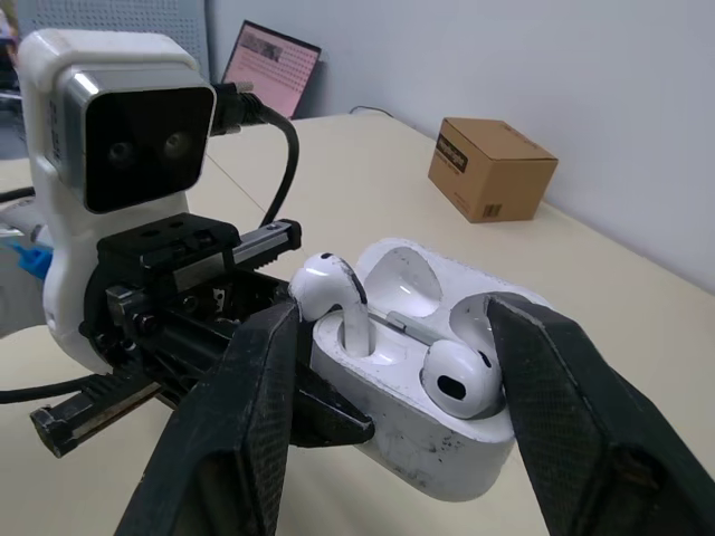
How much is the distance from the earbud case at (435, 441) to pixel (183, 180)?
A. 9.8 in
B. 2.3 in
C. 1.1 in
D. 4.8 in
D.
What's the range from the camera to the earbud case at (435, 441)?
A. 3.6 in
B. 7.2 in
A.
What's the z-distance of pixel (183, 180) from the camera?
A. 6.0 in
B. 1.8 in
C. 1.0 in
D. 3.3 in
A.
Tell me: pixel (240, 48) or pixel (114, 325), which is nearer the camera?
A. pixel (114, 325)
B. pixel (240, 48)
A.
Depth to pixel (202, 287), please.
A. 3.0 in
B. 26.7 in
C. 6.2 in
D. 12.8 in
C.
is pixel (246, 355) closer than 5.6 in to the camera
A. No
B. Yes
B.
